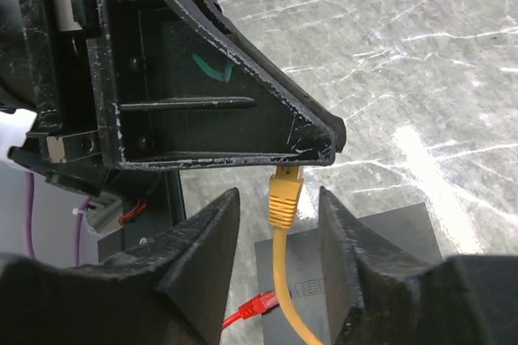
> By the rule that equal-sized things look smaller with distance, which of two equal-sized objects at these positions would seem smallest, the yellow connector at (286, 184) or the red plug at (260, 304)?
The red plug.
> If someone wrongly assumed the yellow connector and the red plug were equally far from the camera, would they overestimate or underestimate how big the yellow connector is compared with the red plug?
Overestimate.
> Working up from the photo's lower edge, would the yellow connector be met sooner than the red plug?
No.
